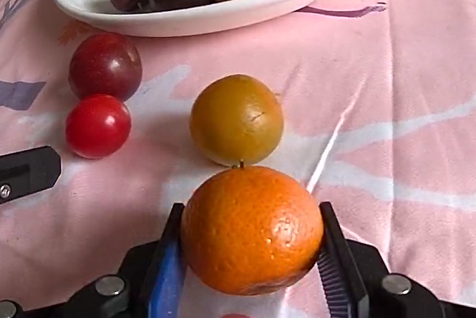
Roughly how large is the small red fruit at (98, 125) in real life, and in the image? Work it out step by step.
True size: about 2.8 cm
Edges: (98, 94), (98, 158)
Size in pixels = 158 - 94 = 64 px
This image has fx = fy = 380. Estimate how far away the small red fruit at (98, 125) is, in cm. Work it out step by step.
Depth = focal length * true size / size in pixels = 380 * 2.8 / 64 = 16.6 cm
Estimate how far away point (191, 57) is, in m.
0.20
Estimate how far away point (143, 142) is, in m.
0.17
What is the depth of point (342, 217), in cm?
13.4
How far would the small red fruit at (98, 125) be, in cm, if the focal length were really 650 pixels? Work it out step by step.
Depth = focal length * true size / size in pixels = 650 * 2.8 / 64 = 28.4 cm
